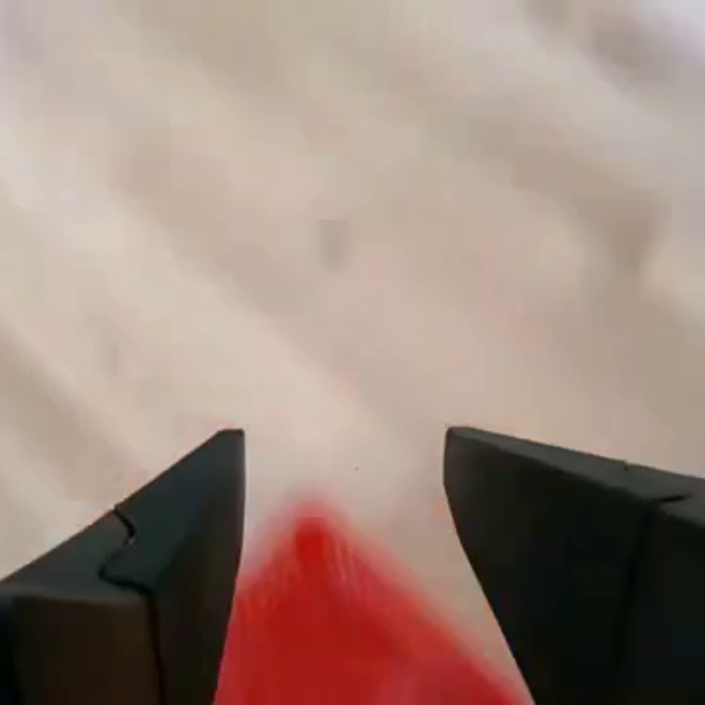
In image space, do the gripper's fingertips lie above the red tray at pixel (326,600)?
yes
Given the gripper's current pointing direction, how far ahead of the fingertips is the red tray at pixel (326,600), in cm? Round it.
13
